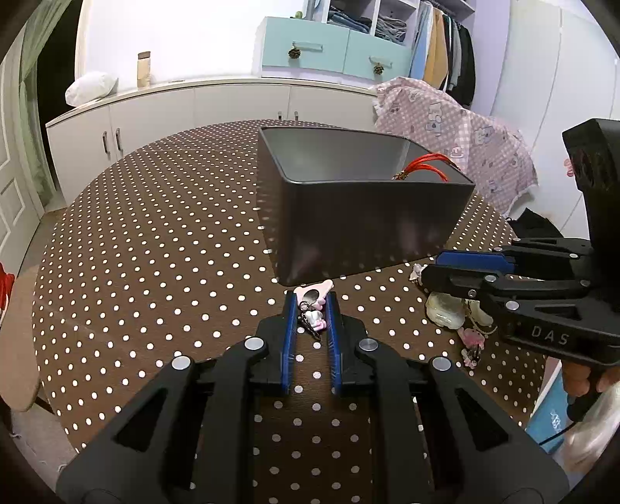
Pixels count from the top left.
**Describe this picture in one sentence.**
A black gripper reaches toward a small pink trinket in front of a dark open box on a brown table covering with white dots, with another gripper at the right and cabinets and hanging clothes in the background.

**distance from the spot at (419, 152) to the small pink charm seen at (313, 310)?**
approx 16.5 cm

**is the spot at (240, 273) nearer to camera compared to the dark metal box seen at (360, 216)
True or false?**
false

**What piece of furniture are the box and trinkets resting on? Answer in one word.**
Table

